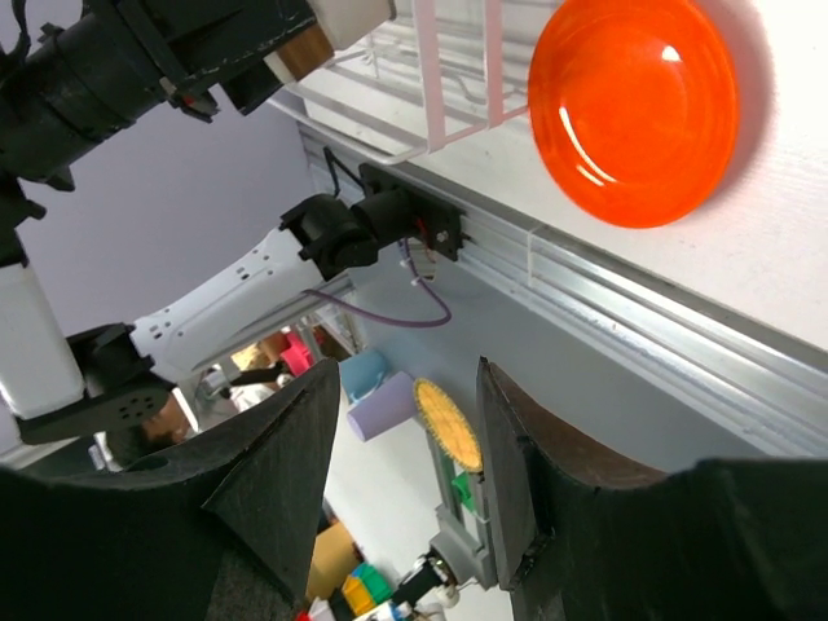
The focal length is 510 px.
The straight-line distance between the gripper tips and the orange-red plate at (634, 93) is 258 millimetres.
Along the gripper's pointing direction, the white dish rack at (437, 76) lies ahead of the fingertips by 228 millimetres.
Aligning the TCP with the white dish rack requires a shift to the right.
